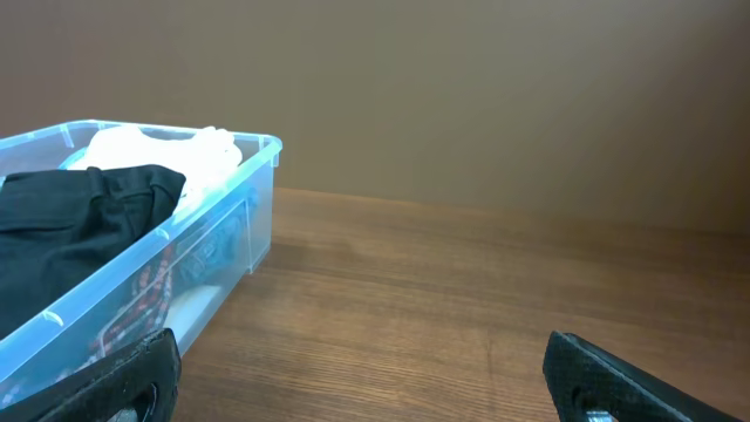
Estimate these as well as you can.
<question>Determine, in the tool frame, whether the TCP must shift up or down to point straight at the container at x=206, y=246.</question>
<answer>Down</answer>
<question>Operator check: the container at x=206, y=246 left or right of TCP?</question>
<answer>Left</answer>
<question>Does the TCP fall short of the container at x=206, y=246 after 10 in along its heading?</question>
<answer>No</answer>
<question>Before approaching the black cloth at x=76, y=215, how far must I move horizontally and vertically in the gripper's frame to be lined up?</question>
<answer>7.9 in to the left and 1.5 in down</answer>
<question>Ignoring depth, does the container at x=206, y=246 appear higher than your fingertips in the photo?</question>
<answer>Yes</answer>
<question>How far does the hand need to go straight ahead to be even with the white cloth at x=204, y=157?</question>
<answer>About 12.3 in</answer>
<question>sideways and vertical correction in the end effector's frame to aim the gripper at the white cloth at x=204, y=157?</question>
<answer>7.0 in to the left and 1.8 in down</answer>
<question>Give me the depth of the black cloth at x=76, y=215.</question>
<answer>About 10.0 in</answer>
